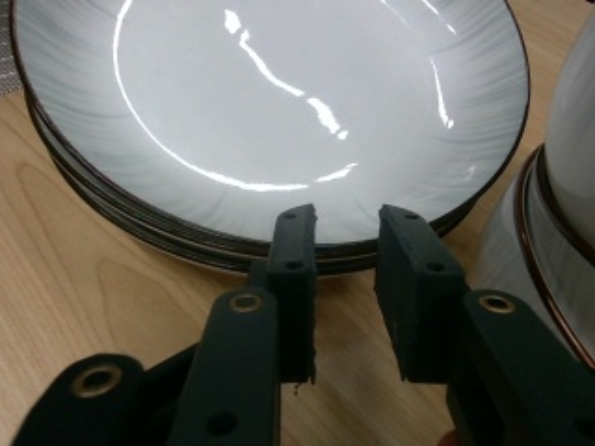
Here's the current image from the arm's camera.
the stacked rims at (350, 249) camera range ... 9.7 cm.
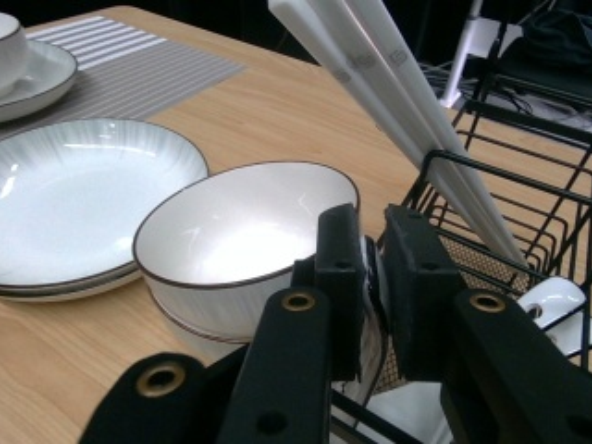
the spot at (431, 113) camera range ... 13.5 cm.
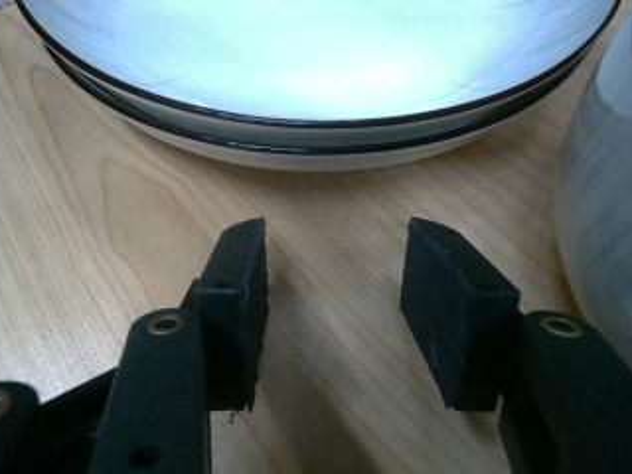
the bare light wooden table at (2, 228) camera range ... 11.8 cm.
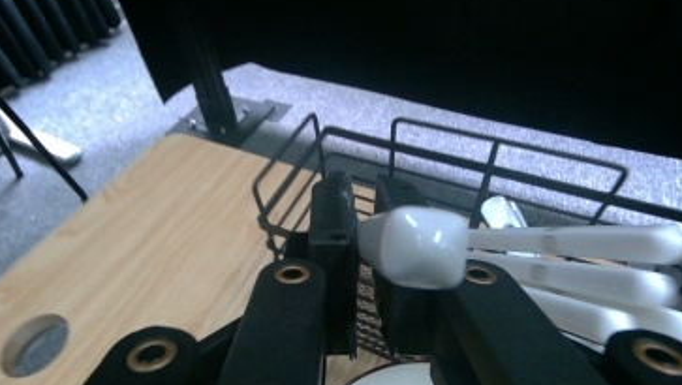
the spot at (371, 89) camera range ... 131.5 cm.
